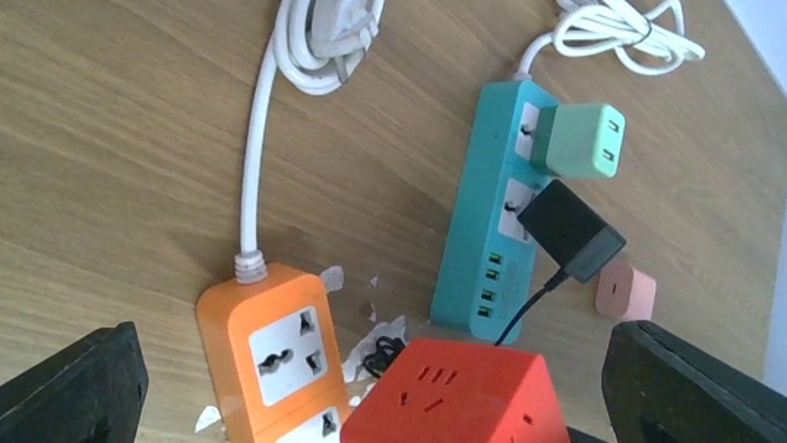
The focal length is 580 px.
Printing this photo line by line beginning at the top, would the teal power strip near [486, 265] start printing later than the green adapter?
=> Yes
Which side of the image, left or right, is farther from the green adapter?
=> Left
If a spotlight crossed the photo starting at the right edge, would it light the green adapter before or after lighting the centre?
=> Before
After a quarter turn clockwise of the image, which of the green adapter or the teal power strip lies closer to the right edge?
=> The green adapter
